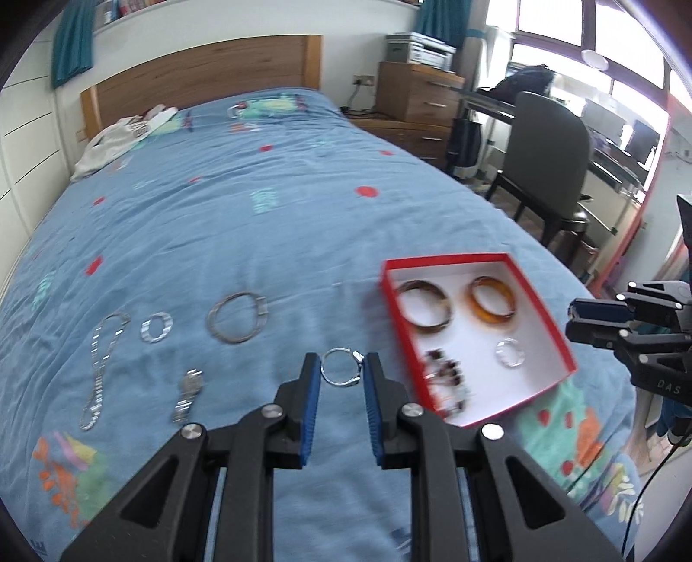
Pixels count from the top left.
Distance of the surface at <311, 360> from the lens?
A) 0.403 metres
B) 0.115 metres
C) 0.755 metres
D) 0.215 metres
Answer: B
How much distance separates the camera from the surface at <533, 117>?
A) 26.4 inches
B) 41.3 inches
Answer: A
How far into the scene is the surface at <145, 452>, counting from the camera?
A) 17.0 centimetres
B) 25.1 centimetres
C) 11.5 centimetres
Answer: A
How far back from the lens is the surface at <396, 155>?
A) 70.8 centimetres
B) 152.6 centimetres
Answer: A
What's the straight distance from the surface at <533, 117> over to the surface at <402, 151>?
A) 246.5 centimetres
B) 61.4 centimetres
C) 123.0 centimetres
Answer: B
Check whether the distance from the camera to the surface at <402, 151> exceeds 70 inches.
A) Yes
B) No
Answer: B
